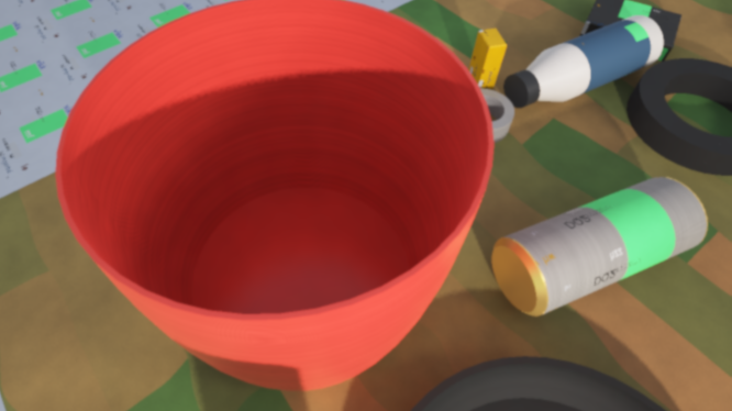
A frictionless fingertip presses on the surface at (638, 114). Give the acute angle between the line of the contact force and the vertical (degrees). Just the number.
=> 90
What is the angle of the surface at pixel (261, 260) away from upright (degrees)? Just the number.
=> 90
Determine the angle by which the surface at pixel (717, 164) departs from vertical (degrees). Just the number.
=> 0
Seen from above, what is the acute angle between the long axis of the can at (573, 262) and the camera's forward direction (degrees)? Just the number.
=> 62
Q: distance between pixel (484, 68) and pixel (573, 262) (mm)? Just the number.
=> 193
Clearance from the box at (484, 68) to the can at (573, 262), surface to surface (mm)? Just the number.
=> 142
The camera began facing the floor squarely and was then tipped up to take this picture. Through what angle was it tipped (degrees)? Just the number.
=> 35
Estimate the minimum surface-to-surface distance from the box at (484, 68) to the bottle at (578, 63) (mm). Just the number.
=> 7
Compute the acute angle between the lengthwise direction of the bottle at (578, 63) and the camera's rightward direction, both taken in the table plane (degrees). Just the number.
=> 29
